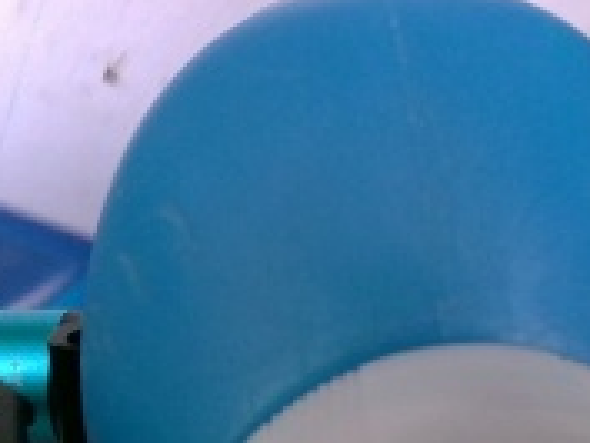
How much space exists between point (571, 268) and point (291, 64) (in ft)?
0.134

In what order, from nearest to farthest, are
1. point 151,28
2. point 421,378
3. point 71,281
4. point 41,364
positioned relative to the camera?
point 421,378, point 41,364, point 71,281, point 151,28

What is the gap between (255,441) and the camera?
0.075 m

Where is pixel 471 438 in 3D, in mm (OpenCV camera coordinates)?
(15, 19, 61)

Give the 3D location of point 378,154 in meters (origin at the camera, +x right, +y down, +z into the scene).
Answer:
(0.010, -0.008, 0.083)

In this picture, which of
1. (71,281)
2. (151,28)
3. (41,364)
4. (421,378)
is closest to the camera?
(421,378)

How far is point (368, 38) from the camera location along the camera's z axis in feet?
0.298

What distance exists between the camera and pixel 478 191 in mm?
81

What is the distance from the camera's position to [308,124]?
0.280 feet

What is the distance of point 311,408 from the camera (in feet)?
0.240

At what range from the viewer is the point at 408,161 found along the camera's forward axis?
3.25 inches

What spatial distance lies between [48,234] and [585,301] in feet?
1.029

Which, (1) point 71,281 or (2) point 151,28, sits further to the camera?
(2) point 151,28

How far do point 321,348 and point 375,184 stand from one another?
1.9 cm

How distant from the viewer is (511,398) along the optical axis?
66 millimetres

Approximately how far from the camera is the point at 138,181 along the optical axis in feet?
0.305

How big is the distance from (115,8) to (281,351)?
11.70 inches

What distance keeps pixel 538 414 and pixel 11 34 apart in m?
0.336

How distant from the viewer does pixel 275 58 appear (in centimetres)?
9.1

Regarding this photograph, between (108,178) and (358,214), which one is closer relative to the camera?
(358,214)

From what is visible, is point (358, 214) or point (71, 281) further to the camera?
point (71, 281)

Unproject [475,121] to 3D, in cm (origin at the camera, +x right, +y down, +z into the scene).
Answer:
(2.1, -1.2, 8.5)

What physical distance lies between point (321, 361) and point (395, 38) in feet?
0.135
